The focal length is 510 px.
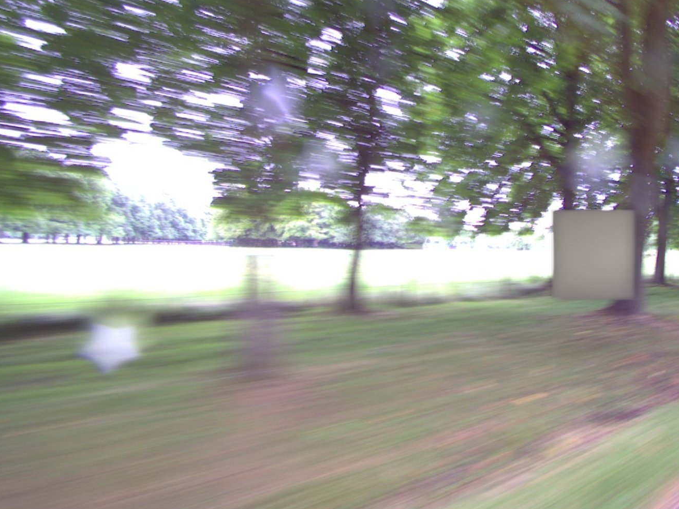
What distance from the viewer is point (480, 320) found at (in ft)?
37.0

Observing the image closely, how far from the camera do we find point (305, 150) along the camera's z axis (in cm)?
1432

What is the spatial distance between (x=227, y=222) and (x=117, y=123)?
3171 mm

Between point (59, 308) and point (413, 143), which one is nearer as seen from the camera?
point (59, 308)

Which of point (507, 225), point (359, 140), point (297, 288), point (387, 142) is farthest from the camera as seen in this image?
point (507, 225)

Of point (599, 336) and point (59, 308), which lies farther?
point (59, 308)

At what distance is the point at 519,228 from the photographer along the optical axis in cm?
2189

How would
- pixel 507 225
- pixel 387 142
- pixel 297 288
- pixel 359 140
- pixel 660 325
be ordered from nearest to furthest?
1. pixel 660 325
2. pixel 359 140
3. pixel 387 142
4. pixel 297 288
5. pixel 507 225

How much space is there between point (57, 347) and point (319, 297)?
6.00 m

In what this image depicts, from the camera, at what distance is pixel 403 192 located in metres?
16.8

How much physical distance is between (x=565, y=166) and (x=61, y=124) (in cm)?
1598

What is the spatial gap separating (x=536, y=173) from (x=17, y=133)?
731 inches

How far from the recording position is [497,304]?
14.4 metres

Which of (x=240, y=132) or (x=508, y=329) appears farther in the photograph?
(x=240, y=132)

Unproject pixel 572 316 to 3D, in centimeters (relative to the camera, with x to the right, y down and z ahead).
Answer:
(543, 139, 1154)

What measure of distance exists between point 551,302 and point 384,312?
6.15m

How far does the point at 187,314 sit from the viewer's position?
10825 millimetres

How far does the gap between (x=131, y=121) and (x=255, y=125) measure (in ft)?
14.4

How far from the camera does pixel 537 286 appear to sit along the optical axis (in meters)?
18.6

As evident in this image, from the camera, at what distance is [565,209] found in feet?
59.9

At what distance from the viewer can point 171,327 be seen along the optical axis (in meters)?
9.85

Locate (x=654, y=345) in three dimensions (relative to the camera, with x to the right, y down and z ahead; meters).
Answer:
(5.72, 1.60, 8.82)

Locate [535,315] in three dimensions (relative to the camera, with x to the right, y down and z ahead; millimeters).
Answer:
(4806, 1432, 12188)
